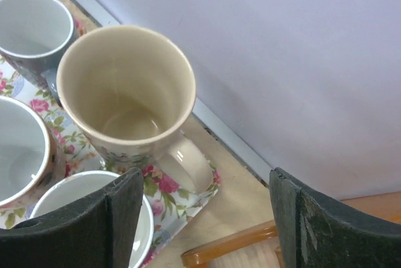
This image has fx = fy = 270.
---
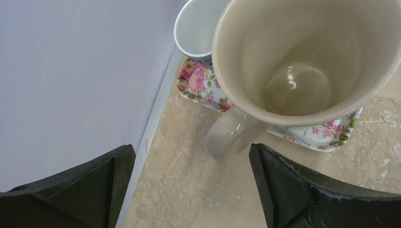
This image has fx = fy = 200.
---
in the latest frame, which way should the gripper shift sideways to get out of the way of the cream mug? Left
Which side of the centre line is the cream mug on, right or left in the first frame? Left
